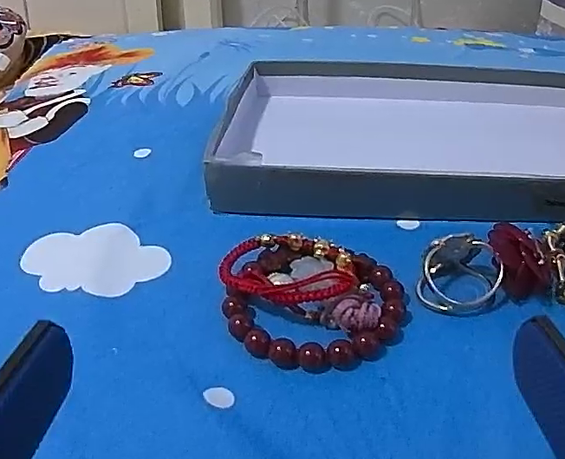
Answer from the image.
<question>does the camera sit more than 0.4 m from the grey tray at pixel (434, 203)
Options: Yes | No</question>
<answer>No</answer>
<question>does the camera sit more than 0.5 m from the spot at pixel (202, 311)
Options: No | Yes</question>
<answer>No</answer>
<question>does the camera sit more than 0.09 m from the blue-clothed table at pixel (123, 437)
Options: No | Yes</question>
<answer>Yes</answer>
<question>does the camera sit more than 0.1 m from the spot at pixel (239, 252)
Options: No | Yes</question>
<answer>Yes</answer>
<question>does the camera sit more than 0.43 m from the spot at pixel (158, 29)
Options: No | Yes</question>
<answer>Yes</answer>
<question>does the camera sit more than 0.1 m from the spot at pixel (451, 301)
Options: Yes | No</question>
<answer>Yes</answer>
